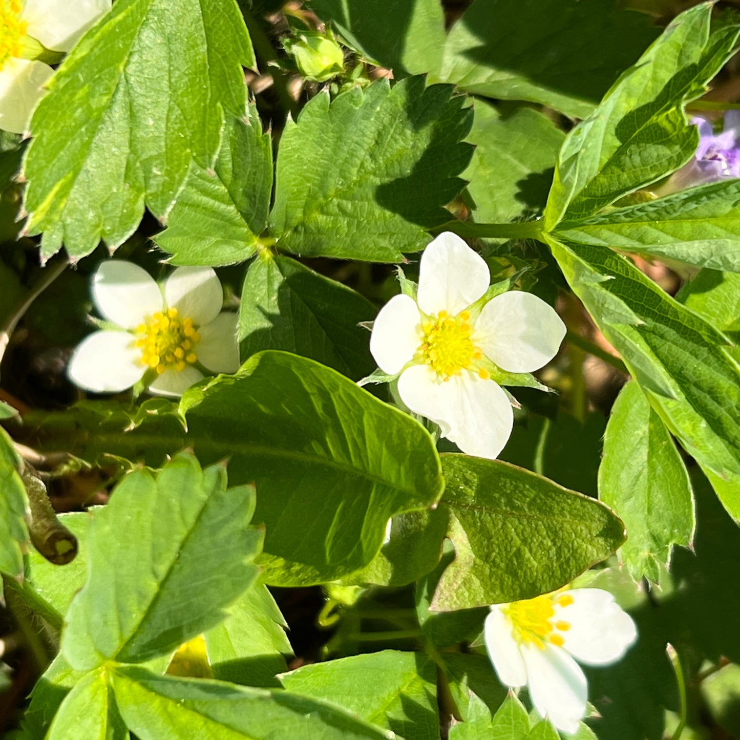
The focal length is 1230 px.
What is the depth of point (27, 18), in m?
0.110
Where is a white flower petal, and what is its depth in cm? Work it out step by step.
Position in the image: (460, 407)
Edges: (401, 374), (509, 434)
Apparent size = sqrt((509 - 401)^2 + (434 - 374)^2) = 124 px
Real size ≈ 1.1 cm
Distance from the camera = focal length * real size / apparent size = 1230 * 1.1 / 124 = 10.9 cm
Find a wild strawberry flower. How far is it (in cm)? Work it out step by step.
Position in the image: (463, 345)
Edges: (441, 234), (485, 456)
Apparent size = sqrt((485 - 441)^2 + (456 - 234)^2) = 226 px
Real size ≈ 2.1 cm
Distance from the camera = focal length * real size / apparent size = 1230 * 2.1 / 226 = 11.4 cm
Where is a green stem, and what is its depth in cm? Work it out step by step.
Position in the image: (493, 230)
Edges: (433, 229), (541, 230)
Apparent size = sqrt((541 - 433)^2 + (230 - 229)^2) = 108 px
Real size ≈ 1.0 cm
Distance from the camera = focal length * real size / apparent size = 1230 * 1.0 / 108 = 11.4 cm
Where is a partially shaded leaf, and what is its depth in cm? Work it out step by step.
Position in the image: (161, 564)
Edges: (79, 668), (226, 475)
Apparent size = sqrt((226 - 79)^2 + (668 - 475)^2) = 243 px
Real size ≈ 2.0 cm
Distance from the camera = focal length * real size / apparent size = 1230 * 2.0 / 243 = 10.1 cm
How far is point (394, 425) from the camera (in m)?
0.107
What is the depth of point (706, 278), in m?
0.128
